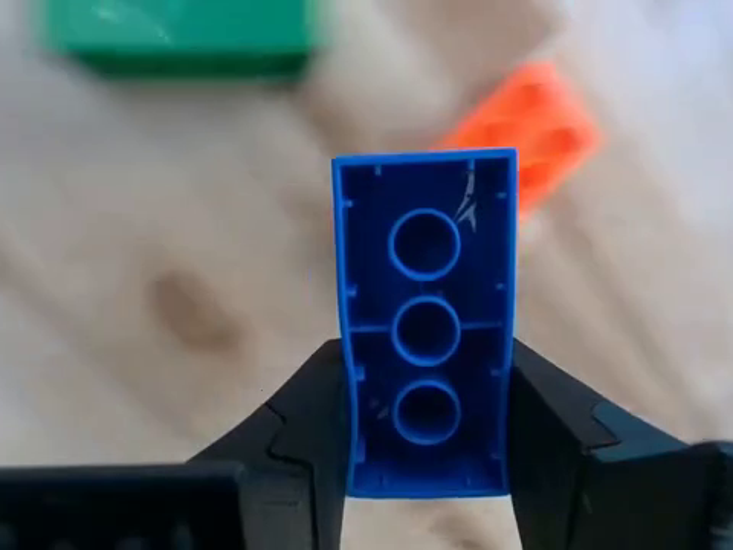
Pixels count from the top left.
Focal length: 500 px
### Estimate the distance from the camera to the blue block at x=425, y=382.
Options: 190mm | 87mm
87mm

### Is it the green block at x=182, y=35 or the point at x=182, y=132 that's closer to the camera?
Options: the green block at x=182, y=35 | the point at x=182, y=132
the green block at x=182, y=35

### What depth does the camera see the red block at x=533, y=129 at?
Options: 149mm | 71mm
149mm

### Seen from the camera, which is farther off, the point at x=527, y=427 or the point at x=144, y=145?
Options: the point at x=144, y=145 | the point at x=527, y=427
the point at x=144, y=145

